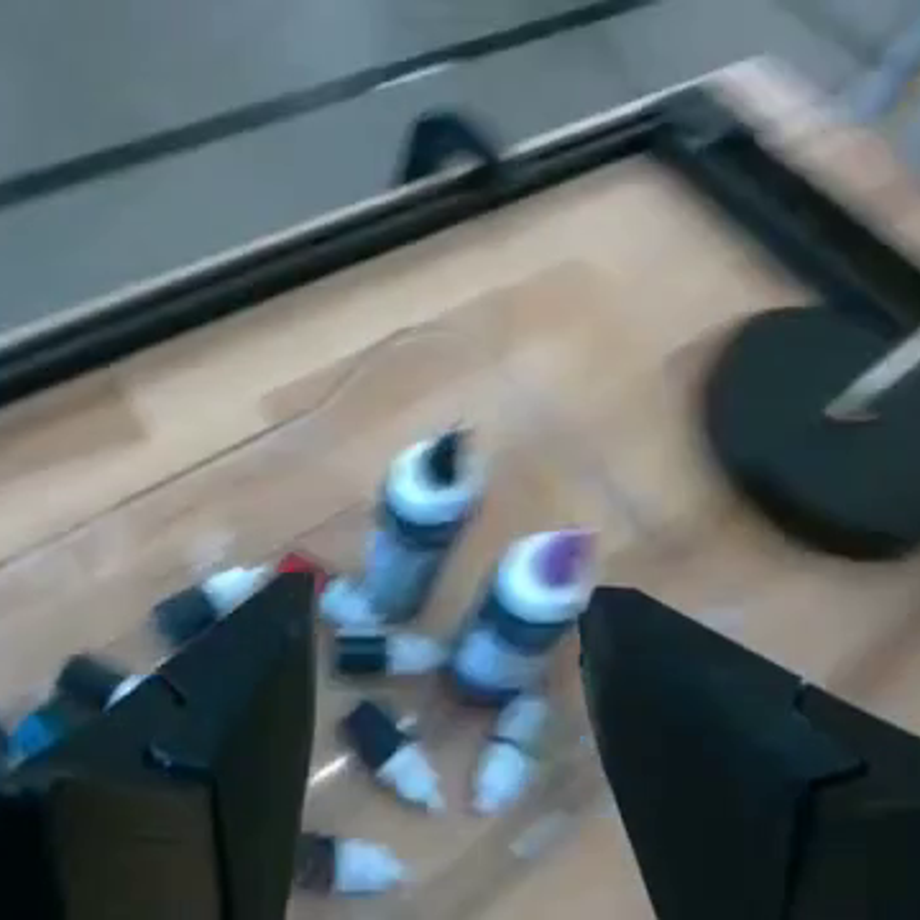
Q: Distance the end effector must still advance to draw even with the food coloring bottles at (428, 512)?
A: 16.1 centimetres
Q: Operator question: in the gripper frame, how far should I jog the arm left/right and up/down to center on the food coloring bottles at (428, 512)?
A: right 0.4 centimetres, down 5.4 centimetres
